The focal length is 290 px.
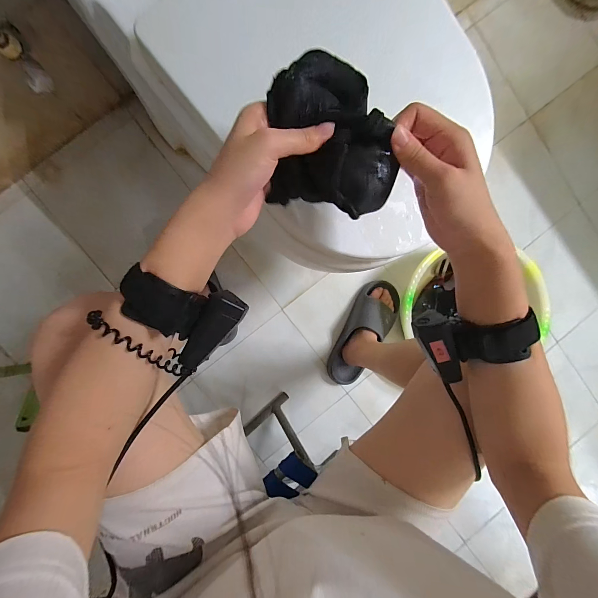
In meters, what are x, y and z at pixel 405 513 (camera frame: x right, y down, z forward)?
(0.134, 0.268, 0.366)

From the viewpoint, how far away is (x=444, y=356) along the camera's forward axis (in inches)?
10.94

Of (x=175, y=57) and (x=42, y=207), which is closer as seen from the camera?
(x=175, y=57)

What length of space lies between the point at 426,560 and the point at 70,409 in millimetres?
307

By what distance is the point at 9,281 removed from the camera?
0.71m

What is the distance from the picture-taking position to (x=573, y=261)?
0.84 meters

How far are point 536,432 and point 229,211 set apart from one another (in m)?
0.33

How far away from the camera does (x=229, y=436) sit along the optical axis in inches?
16.97

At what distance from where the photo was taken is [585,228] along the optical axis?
825 millimetres

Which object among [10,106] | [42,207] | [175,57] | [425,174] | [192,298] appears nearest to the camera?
[425,174]

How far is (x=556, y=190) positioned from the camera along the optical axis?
818 mm

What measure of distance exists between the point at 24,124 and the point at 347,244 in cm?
66.9

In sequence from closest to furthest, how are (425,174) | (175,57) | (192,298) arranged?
(425,174)
(192,298)
(175,57)

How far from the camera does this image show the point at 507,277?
237mm

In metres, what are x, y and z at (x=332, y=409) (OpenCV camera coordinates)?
(0.092, 0.306, 0.810)

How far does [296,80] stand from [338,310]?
61.6cm

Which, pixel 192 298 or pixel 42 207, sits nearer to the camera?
pixel 192 298

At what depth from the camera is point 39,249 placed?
2.378ft

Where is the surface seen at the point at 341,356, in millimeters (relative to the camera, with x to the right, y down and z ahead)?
(111, 150, 771)

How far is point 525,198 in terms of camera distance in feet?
2.62

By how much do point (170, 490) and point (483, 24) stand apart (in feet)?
3.80

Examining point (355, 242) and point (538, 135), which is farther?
point (538, 135)

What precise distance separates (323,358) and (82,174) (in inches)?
28.66
